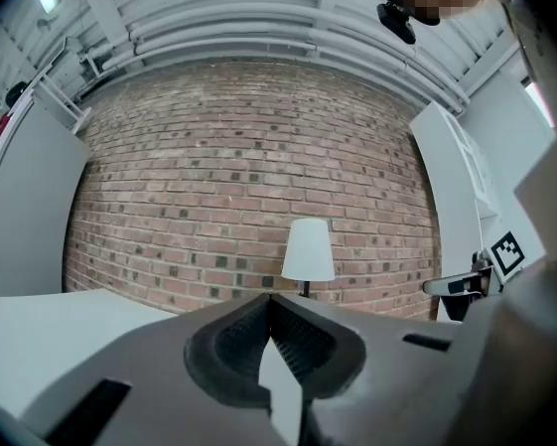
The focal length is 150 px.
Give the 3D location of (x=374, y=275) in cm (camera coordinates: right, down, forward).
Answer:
(41.8, 22.6, 57.7)

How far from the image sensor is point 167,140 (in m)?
0.576

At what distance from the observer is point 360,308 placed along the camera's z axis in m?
0.541

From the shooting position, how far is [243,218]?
0.552m

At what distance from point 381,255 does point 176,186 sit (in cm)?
94.3

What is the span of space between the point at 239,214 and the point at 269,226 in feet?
0.405

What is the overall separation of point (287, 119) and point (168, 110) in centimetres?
69.7

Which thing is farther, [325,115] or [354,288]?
[325,115]

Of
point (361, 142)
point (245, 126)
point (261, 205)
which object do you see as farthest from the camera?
point (361, 142)

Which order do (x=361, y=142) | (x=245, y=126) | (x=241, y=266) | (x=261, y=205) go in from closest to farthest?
(x=241, y=266) < (x=261, y=205) < (x=245, y=126) < (x=361, y=142)

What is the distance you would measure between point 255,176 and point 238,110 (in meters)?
0.417

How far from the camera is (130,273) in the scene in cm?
44.0

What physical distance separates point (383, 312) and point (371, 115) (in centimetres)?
114.1

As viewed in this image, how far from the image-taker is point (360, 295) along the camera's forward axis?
0.552 meters

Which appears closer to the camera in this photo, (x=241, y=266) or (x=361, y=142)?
(x=241, y=266)

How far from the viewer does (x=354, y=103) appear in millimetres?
793

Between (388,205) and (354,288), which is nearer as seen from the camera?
(354,288)

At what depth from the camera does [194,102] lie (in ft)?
2.102

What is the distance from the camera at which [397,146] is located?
763 mm

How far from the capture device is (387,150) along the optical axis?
2.416 ft

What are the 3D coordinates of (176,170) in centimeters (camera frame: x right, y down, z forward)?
(-44.7, -23.5, 55.3)

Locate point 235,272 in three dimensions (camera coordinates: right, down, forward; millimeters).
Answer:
(-152, 180, 510)

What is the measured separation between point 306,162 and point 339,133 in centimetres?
29.3
